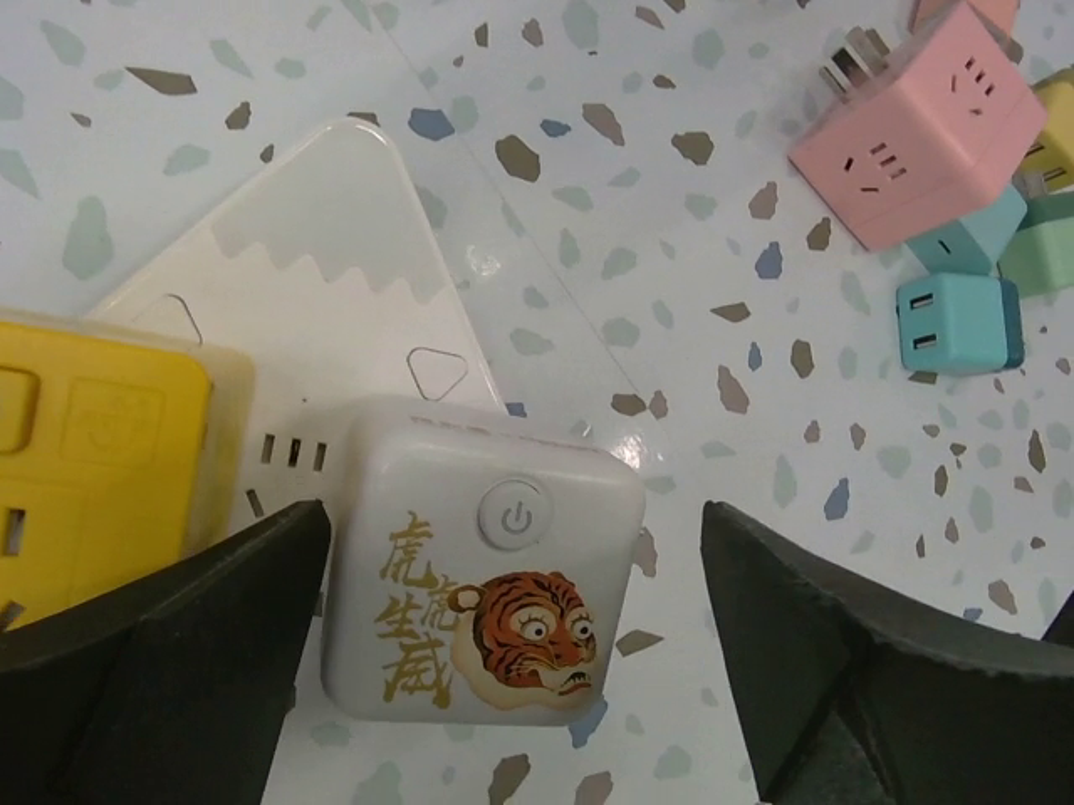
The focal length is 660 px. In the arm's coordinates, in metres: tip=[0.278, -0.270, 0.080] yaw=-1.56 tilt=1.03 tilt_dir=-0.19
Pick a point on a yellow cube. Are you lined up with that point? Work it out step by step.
Yellow cube: at (93, 453)
Spot straight below the gripper: (511, 515)
Gap right in the image ≈ -0.075 m
Gap up in the image ≈ 0.010 m
Image right, in the arm's axes = (cos(yaw), sin(yaw)) = (cos(-1.56), sin(-1.56)) = (0.011, -1.000)
Image up, in the arm's axes = (-sin(yaw), cos(yaw)) = (1.000, 0.011)
Move = gap right × image right + gap up × image up = -0.075 × (0.011, -1.000) + 0.010 × (1.000, 0.011) = (0.009, 0.075) m
Goal = tip + move = (0.278, -0.270) + (0.009, 0.075) = (0.287, -0.195) m
Length of the move = √(0.009² + 0.075²) = 0.076 m
Lined up (within 0.02 m)? 0.076 ≥ 0.02, so no
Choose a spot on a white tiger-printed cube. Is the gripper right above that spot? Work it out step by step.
White tiger-printed cube: at (487, 579)
Spot straight below the gripper: (511, 515)
Gap right in the image ≈ -0.012 m
Gap up in the image ≈ -0.012 m
Image right, in the arm's axes = (cos(yaw), sin(yaw)) = (cos(-1.56), sin(-1.56)) = (0.011, -1.000)
Image up, in the arm's axes = (-sin(yaw), cos(yaw)) = (1.000, 0.011)
Move = gap right × image right + gap up × image up = -0.012 × (0.011, -1.000) + (-0.012) × (1.000, 0.011) = (-0.012, 0.012) m
Goal = tip + move = (0.278, -0.270) + (-0.012, 0.012) = (0.266, -0.258) m
Length of the move = √((-0.012)² + 0.012²) = 0.017 m
Lined up (within 0.02 m)? 0.017 < 0.02, so yes
